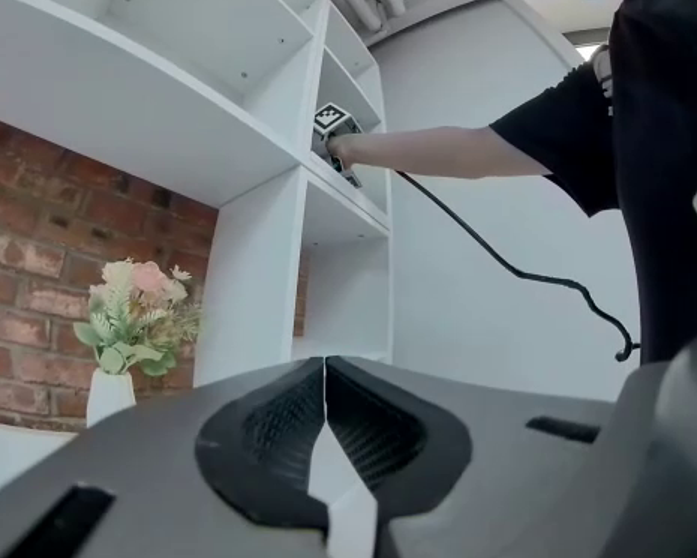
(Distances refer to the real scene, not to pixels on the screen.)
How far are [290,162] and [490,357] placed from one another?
72.1cm

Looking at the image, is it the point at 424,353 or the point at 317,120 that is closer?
the point at 317,120

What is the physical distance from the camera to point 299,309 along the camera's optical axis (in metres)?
0.587

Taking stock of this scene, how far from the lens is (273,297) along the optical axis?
0.804 ft

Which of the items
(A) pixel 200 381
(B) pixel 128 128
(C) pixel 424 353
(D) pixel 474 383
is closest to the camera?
(B) pixel 128 128

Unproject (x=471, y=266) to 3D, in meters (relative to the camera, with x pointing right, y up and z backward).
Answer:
(0.390, 0.033, -0.687)

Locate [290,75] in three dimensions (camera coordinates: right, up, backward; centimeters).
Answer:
(-9.7, 36.4, -30.2)

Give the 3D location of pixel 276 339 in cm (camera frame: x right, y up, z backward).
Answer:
(-7.5, -6.6, -23.2)

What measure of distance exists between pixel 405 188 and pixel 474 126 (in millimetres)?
369

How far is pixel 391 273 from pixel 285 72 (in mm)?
457

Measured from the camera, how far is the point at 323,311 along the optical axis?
0.547 meters

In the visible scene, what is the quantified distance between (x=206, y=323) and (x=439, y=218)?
29.83 inches

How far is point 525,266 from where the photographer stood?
1.954 feet

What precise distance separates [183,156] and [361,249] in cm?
38.8

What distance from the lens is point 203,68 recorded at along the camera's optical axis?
31.5cm

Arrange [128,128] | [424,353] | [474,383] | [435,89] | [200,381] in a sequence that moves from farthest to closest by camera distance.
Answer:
[435,89] > [424,353] > [474,383] > [200,381] > [128,128]

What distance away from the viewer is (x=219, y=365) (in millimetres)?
289

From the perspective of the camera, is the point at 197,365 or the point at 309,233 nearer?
the point at 197,365

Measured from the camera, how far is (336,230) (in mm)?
451

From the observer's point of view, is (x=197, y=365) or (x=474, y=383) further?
(x=474, y=383)

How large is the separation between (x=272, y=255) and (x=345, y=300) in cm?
28.1

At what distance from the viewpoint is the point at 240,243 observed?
30.5 cm

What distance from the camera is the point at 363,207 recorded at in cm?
39.5
